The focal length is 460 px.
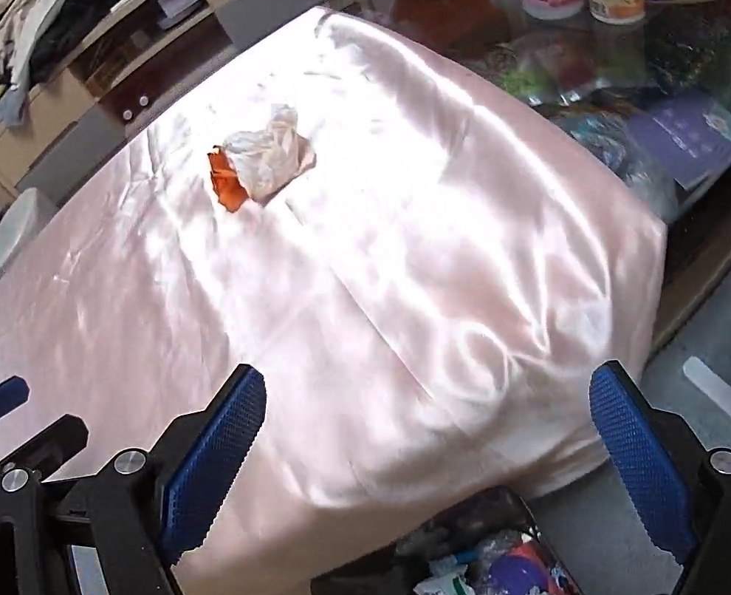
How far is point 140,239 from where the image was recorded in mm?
384

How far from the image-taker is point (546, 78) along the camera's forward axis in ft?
0.962

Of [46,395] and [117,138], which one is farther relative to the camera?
[117,138]

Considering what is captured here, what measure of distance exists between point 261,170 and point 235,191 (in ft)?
0.110

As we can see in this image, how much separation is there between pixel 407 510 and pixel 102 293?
321 millimetres

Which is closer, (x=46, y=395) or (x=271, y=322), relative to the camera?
(x=271, y=322)

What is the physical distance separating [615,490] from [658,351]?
0.190 m

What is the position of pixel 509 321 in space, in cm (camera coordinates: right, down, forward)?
(6.8, 1.2, 20.8)

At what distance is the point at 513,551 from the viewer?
1.444 ft

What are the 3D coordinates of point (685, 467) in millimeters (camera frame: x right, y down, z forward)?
(57, 33, 64)

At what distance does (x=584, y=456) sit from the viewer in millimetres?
329

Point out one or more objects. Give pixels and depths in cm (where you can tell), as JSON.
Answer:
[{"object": "tissue", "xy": [270, 154], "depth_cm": 31.6}, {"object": "glass table", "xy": [706, 58]}, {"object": "wrapper", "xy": [224, 182], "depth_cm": 33.0}]

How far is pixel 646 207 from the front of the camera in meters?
0.200

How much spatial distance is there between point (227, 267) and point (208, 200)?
0.089m

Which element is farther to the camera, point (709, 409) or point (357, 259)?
point (709, 409)

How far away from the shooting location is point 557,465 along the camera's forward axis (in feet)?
1.044

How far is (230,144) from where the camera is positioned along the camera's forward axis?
31.4cm

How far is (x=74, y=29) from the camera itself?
3.567ft
